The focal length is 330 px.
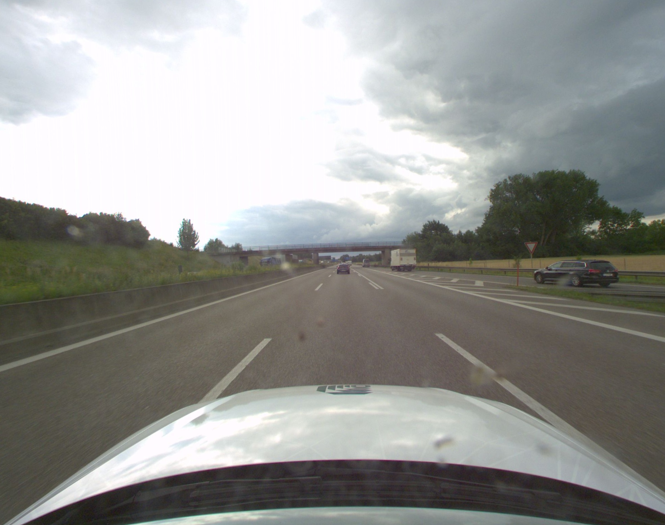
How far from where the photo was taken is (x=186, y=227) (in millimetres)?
78443

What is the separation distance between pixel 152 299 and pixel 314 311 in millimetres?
4998

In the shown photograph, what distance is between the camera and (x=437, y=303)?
458 inches

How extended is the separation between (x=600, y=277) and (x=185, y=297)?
19.1 metres

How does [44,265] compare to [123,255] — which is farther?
[123,255]

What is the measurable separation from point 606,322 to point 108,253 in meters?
64.3

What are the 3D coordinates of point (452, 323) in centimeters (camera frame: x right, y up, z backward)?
(294, -146, -796)

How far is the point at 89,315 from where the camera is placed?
7.72 metres

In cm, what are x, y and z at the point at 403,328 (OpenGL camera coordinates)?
(162, -148, -746)

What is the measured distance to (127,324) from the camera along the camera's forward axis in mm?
8942

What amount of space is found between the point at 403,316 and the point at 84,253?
54.9 meters

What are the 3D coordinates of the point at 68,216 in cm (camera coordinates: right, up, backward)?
(-3996, 697, -5073)

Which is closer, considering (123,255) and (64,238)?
(64,238)

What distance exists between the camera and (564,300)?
11661mm

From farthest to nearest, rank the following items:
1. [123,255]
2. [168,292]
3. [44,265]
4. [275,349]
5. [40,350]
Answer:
[123,255], [44,265], [168,292], [40,350], [275,349]

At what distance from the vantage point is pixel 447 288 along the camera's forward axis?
17761 millimetres

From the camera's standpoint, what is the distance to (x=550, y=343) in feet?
19.1

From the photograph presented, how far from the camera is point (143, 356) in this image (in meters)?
5.69

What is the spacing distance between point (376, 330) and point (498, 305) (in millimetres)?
5876

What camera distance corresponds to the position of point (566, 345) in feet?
18.4

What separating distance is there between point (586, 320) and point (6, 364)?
11.7m

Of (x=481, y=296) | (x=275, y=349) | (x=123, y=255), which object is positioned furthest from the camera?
(x=123, y=255)

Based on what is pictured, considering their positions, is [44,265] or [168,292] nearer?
[168,292]
